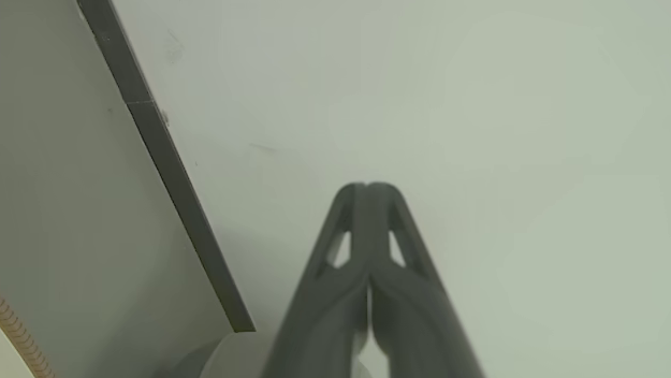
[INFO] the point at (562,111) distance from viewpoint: 66.2 centimeters
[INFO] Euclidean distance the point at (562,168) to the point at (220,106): 48.5 centimeters
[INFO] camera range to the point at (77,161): 67.5 centimeters
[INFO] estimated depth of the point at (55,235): 63.8 centimeters
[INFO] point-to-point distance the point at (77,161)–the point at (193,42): 20.6 centimeters
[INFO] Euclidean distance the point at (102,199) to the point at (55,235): 9.0 centimeters
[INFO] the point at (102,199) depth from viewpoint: 71.6 centimeters
